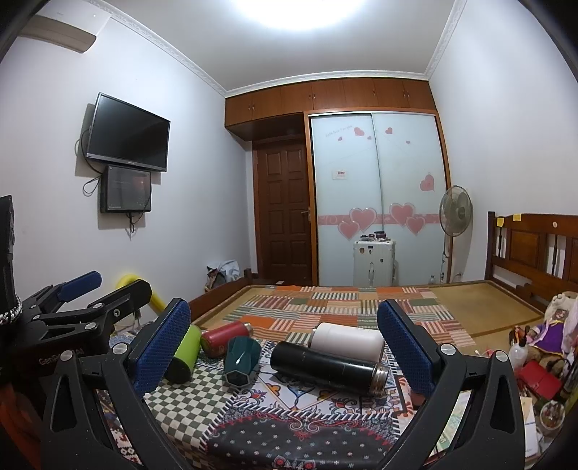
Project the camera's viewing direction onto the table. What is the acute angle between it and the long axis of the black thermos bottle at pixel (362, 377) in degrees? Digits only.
57
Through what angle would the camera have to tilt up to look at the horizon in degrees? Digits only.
3
